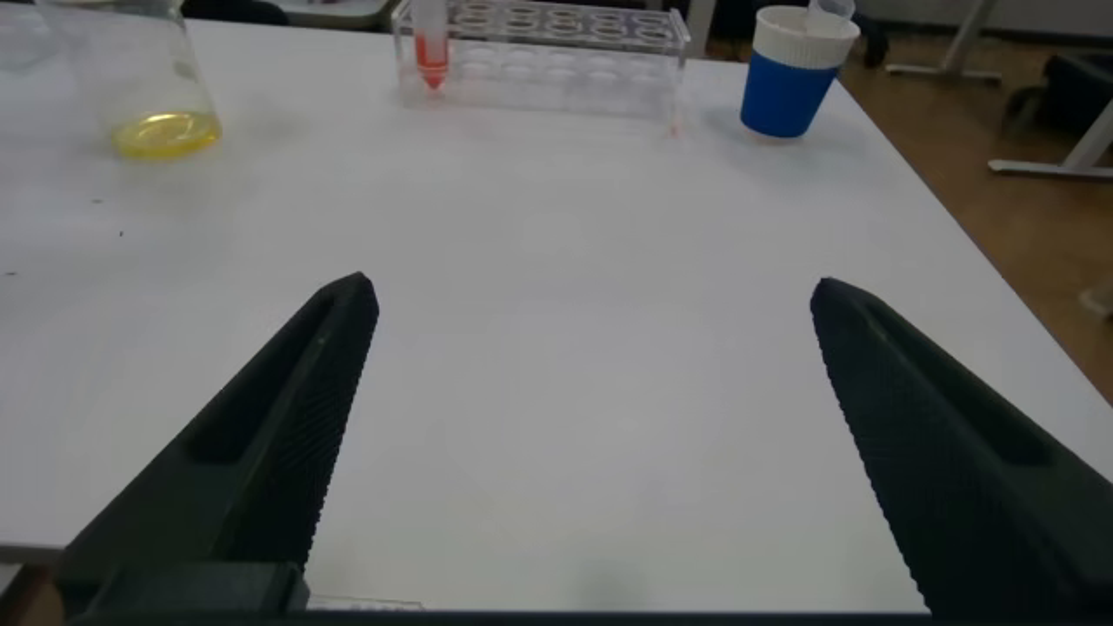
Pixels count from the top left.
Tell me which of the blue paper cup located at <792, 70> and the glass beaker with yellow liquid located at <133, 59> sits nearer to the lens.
glass beaker with yellow liquid
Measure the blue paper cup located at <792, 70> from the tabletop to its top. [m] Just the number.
0.091
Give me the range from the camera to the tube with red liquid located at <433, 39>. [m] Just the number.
0.461
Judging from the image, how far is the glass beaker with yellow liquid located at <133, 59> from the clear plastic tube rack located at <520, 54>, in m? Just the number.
0.285
